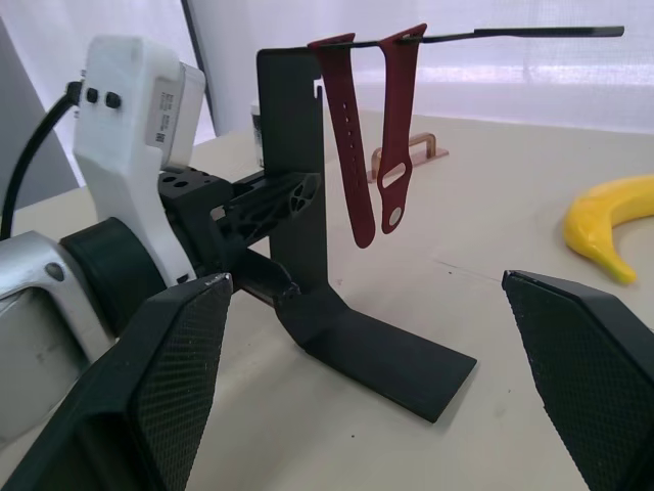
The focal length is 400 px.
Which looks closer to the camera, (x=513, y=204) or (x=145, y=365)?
(x=145, y=365)

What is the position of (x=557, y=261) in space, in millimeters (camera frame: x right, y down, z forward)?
(175, 15, 307)

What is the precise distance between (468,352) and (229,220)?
0.161 meters

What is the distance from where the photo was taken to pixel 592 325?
0.070m

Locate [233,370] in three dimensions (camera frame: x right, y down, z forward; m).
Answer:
(-0.058, 0.079, 0.248)

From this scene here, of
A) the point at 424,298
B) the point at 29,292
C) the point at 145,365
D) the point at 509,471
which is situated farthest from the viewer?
the point at 424,298

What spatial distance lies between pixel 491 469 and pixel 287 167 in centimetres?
16.9

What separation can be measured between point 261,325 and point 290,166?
0.127 meters

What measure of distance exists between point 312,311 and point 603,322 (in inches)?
7.91

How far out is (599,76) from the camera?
2.118ft

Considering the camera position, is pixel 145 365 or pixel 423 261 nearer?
pixel 145 365

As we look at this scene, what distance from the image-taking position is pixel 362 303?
29.2 cm

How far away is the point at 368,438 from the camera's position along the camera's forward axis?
200mm

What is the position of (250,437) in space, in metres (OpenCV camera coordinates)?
(-0.040, 0.101, 0.207)

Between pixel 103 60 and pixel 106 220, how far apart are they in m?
0.056

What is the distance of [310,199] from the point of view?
210 millimetres

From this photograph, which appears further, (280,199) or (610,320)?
(280,199)

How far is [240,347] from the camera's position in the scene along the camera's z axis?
10.41 inches

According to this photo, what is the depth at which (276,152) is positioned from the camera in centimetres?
19.8

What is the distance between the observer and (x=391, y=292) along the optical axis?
0.300m

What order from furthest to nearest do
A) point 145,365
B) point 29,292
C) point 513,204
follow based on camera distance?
point 513,204, point 29,292, point 145,365

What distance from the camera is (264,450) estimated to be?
20.0 centimetres

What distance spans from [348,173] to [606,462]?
145 mm
